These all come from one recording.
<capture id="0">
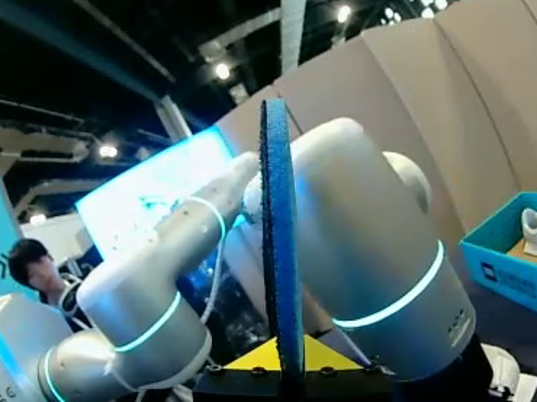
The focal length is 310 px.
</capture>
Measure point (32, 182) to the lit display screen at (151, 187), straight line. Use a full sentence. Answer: A straight line from point (32, 182) to the lit display screen at (151, 187) would be 4.97 m long.
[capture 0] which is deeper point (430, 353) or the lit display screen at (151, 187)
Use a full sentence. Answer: Seen from the camera, of point (430, 353) and the lit display screen at (151, 187) the further one is the lit display screen at (151, 187).
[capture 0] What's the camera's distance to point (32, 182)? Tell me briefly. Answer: The picture puts point (32, 182) at a depth of 4.72 m.
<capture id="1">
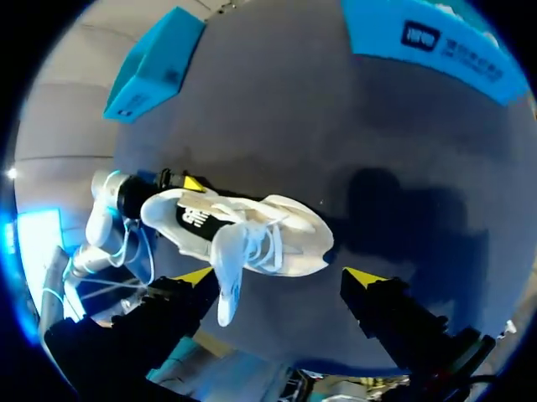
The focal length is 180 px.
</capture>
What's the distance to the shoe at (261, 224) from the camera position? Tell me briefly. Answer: The camera depth at the shoe at (261, 224) is 0.18 m.
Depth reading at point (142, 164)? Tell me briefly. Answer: The distance from the camera to point (142, 164) is 0.41 m.
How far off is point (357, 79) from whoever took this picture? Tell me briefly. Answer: The z-distance from the camera to point (357, 79) is 0.20 m.
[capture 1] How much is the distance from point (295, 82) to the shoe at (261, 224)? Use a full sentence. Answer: The shoe at (261, 224) lies at a distance from point (295, 82) of about 0.23 m.
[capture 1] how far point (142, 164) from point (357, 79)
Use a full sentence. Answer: Measured in 3D, the distance from point (142, 164) to point (357, 79) is 0.58 m.
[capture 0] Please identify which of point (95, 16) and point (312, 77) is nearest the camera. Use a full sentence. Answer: Comparing how far point (95, 16) and point (312, 77) are from the camera, the nearer is point (312, 77).
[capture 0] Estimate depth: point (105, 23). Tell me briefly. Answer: Measured from the camera, point (105, 23) is 3.66 m away.
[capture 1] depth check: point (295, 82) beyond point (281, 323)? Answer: No
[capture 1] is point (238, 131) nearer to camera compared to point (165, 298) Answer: No
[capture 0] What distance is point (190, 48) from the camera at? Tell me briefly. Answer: Along the camera's viewing axis, point (190, 48) is 5.20 m out.
